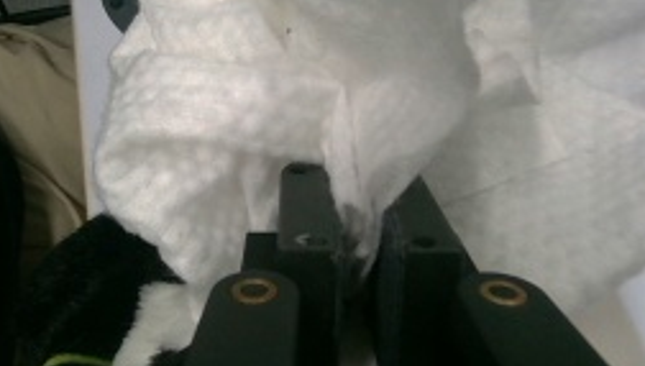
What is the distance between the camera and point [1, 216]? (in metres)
Estimated at 0.321 m.
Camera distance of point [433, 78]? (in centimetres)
I'd estimate 10.3 cm.
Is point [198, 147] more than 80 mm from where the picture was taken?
yes
